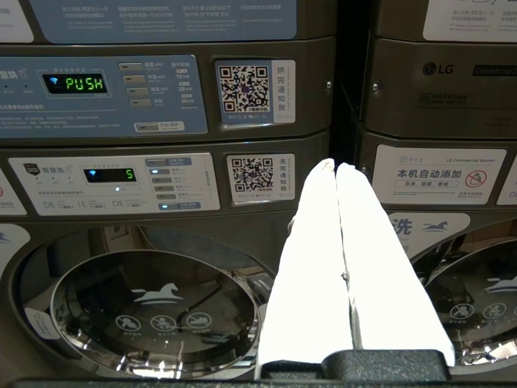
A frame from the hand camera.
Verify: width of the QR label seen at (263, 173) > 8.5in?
no
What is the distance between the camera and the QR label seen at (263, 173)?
54.7cm
